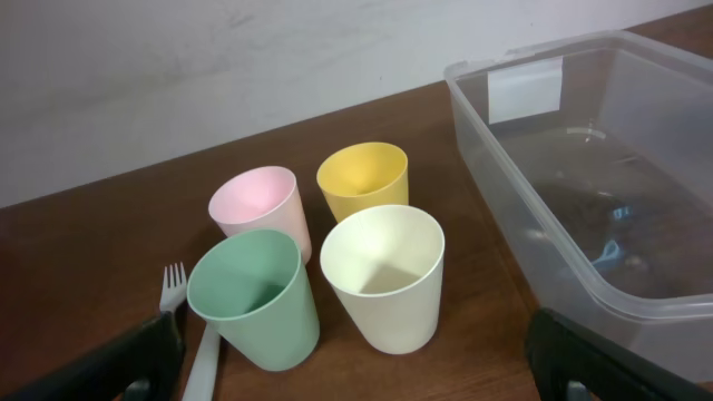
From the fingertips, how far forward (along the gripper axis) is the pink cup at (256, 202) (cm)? Looks like 23.5 centimeters.
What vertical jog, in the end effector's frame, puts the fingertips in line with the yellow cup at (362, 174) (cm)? The gripper should go 5.4 centimeters down.
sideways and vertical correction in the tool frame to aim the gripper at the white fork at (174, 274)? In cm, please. Move the gripper 19.3 centimeters left and 16.2 centimeters down.
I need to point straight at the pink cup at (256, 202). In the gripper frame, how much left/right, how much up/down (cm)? The in-plane displacement from the gripper axis to the pink cup at (256, 202) amounts to 9.6 centimeters left and 7.8 centimeters down.
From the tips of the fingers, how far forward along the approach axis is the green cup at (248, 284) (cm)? 15.5 centimeters from the fingertips.
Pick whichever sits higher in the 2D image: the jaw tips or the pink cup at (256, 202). The pink cup at (256, 202) is higher in the 2D image.
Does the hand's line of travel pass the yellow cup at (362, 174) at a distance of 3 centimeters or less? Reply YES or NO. NO
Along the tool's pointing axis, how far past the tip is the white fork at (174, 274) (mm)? Around 233 millimeters to go.
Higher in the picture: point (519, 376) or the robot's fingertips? The robot's fingertips are higher in the picture.
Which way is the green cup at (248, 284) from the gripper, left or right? My answer: left.
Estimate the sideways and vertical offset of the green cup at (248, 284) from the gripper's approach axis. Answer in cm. To line the gripper up with the green cup at (248, 284) in its own frame, it should move 8.6 centimeters left and 11.2 centimeters down.
